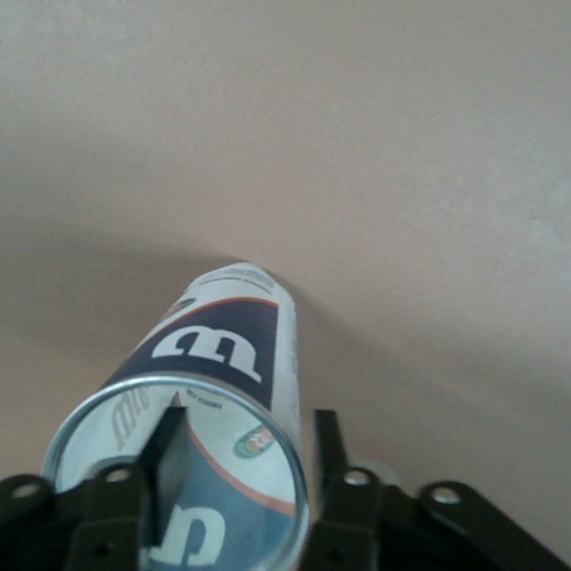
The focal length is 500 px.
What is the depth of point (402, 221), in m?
0.33
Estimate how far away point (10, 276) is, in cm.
34.2
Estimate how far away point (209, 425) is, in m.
0.21
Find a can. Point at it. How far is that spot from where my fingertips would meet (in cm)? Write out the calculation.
Where the fingertips would meet: at (249, 456), depth ≈ 16.4 cm
Can: at (218, 357), depth ≈ 16.6 cm
Forward = object depth - fingertip depth = 16.6 - 16.4 = 0.2 cm
Right of the fingertips ≈ -1.0 cm
Down from the fingertips ≈ -3.2 cm
Distance = √(forward² + right² + down²) = √(0.2² + (-1.0)² + (-3.2)²) = 3.4 cm
